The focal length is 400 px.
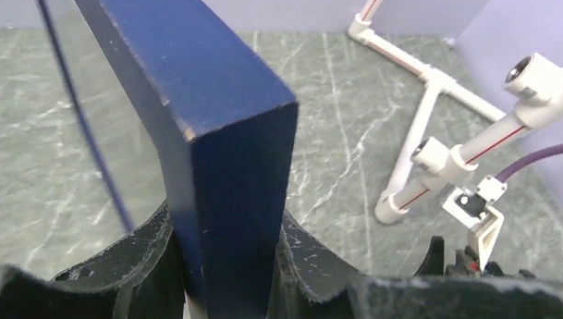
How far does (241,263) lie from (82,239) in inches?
16.76

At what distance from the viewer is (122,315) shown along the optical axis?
2.15 inches

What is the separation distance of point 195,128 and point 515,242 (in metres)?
0.749

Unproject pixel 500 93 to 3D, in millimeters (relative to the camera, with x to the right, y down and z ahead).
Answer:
(476, -144, 905)

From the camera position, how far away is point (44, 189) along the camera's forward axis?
18.30 inches

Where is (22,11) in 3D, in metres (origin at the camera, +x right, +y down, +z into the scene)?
(-0.387, -0.222, 0.560)

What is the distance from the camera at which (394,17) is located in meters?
0.847

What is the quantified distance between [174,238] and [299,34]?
2.404ft

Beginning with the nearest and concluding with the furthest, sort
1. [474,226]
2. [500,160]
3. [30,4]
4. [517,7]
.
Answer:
[474,226], [30,4], [500,160], [517,7]

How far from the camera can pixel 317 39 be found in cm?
79.3

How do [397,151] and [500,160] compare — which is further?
[500,160]

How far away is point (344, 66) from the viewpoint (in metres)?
0.777

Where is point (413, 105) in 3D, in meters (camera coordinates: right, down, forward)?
(0.251, -0.103, 0.783)

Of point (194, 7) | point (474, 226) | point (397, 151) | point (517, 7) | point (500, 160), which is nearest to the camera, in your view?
point (194, 7)

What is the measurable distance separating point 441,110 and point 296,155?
1.150 ft

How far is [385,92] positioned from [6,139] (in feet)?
2.073

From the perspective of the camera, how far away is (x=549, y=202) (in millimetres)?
765

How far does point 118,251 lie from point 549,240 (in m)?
0.803

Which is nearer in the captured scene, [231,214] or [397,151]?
[231,214]

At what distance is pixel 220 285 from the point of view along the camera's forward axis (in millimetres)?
97

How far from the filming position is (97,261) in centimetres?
8.1

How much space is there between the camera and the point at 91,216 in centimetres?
46.8
